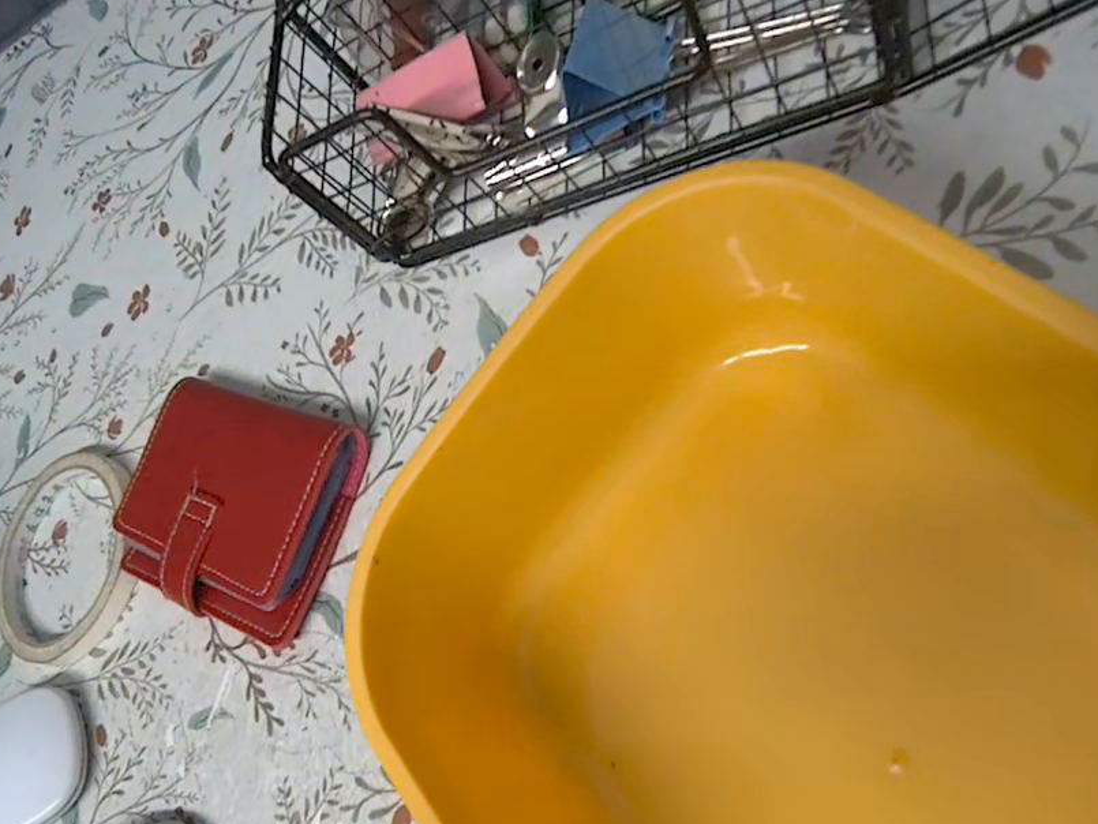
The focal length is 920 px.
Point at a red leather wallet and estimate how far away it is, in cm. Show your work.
Location: (246, 484)
Endpoints: (191, 610), (281, 406)
Size in pixels = sqrt((281 - 191)^2 + (610 - 406)^2) = 223 px
True size ≈ 8.0 cm
Depth = focal length * true size / size in pixels = 920 * 8.0 / 223 = 33.0 cm
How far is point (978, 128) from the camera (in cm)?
25.2
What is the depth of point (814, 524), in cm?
24.5
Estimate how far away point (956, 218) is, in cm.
25.0
